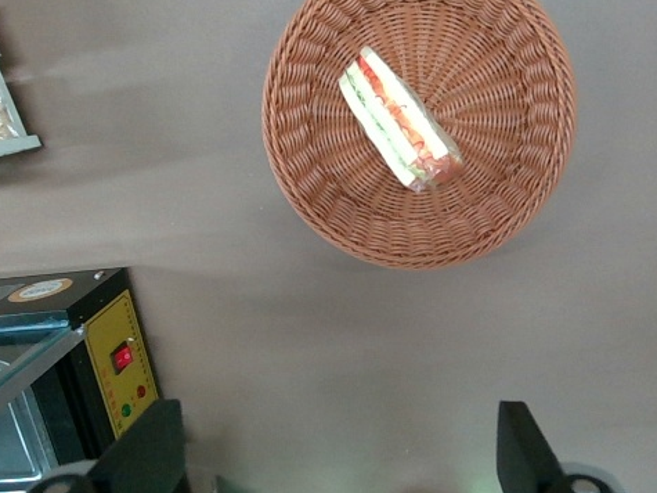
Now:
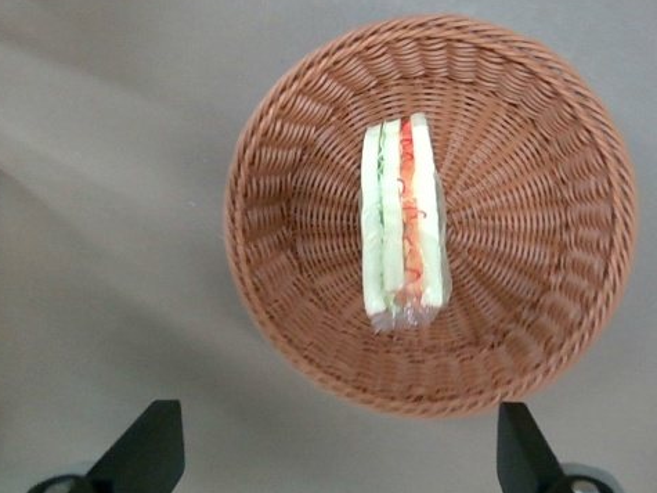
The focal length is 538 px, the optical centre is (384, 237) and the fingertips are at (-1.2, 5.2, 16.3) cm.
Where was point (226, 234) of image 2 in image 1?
[294, 207]
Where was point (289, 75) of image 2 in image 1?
[268, 78]
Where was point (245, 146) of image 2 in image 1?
[270, 142]
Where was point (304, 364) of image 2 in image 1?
[397, 259]
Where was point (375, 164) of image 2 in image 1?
[356, 97]
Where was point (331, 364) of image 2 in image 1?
[415, 250]
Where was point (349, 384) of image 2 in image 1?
[434, 254]
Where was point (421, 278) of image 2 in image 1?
[426, 143]
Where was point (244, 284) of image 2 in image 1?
[326, 232]
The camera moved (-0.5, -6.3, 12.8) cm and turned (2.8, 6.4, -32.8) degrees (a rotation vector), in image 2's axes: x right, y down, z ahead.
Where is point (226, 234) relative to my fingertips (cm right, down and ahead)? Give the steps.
Match in image 1: (294, 207)
Lens distortion: small
With the camera's turn undone = (294, 207) rotated by (-2.8, -6.4, 32.8) degrees = (259, 170)
Parallax in y = 170 − 234 = -64 px
Pixels from centre = 170 − 237 = -67 px
Depth = (focal length × move down − pixels from centre × move ahead) / parallax = (538 × (-6.3) − (-67) × 12.8) / (-64) = (-3389.4 − (-857.6)) / (-64) = -2531.8 / (-64) = 39.6 cm
Right of the camera = (x − centre x) × depth / focal length = (226 − 384) × 39.6 / 538 = -11.6 cm
Down from the camera = (y − centre y) × depth / focal length = (234 − 237) × 39.6 / 538 = -0.2 cm
From the fingertips = (right, down, depth) − fingertips = (-11.6, -0.2, 39.6) − (-1.2, 5.2, 16.3) = (-10.4, -5.4, 23.3) cm
Is that point where the fingertips would close? no
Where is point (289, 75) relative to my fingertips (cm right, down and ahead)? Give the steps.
Match in image 1: (268, 78)
Lens distortion: small
With the camera's turn undone = (268, 78) rotated by (-2.8, -6.4, 32.8) degrees = (308, 48)
Parallax in y = 48 − 75 = -27 px
Pixels from centre = 48 − 237 = -189 px
Depth = (focal length × move down − pixels from centre × move ahead) / parallax = (538 × (-6.3) − (-189) × 12.8) / (-27) = (-3389.4 − (-2419.2)) / (-27) = -970.2 / (-27) = 35.9 cm
Right of the camera = (x − centre x) × depth / focal length = (289 − 384) × 35.9 / 538 = -6.3 cm
Down from the camera = (y − centre y) × depth / focal length = (75 − 237) × 35.9 / 538 = -10.8 cm
From the fingertips = (right, down, depth) − fingertips = (-6.3, -10.8, 35.9) − (-1.2, 5.2, 16.3) = (-5.1, -16.0, 19.6) cm
Is that point where the fingertips would close? no
